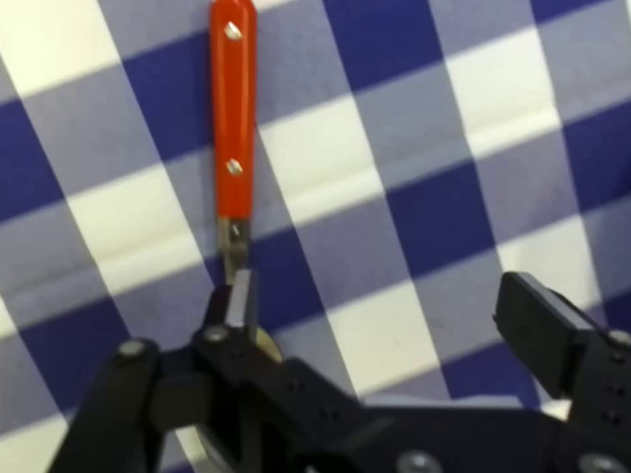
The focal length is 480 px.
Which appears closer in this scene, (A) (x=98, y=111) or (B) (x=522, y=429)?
(B) (x=522, y=429)

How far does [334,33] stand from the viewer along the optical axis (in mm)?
194

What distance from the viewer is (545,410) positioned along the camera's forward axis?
240 millimetres

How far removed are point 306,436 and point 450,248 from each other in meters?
0.15

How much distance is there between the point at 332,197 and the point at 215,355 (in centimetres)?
11.2

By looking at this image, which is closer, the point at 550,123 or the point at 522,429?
the point at 522,429

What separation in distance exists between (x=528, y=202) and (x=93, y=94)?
0.619ft

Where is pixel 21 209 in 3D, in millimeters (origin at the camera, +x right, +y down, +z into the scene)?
(-118, -11, 187)

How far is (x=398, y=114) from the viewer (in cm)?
20.4

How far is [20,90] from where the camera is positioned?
0.588 ft

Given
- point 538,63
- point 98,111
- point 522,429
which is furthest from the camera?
point 538,63

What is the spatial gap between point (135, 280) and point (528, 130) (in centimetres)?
17.9

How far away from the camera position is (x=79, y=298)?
196mm

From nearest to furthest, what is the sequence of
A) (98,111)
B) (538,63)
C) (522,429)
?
(522,429) < (98,111) < (538,63)

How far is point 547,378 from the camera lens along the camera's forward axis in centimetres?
14.1

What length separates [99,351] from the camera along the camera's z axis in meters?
0.20

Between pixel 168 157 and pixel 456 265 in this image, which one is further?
pixel 456 265

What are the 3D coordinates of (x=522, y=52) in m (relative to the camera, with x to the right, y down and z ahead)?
(0.086, -0.077, 0.207)

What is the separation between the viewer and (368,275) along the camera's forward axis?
214mm

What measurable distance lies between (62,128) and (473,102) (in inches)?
6.62

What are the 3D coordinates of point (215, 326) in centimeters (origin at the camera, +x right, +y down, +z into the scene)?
(-2.4, 2.2, 11.6)

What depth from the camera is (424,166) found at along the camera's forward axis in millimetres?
209

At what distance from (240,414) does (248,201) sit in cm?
11.0
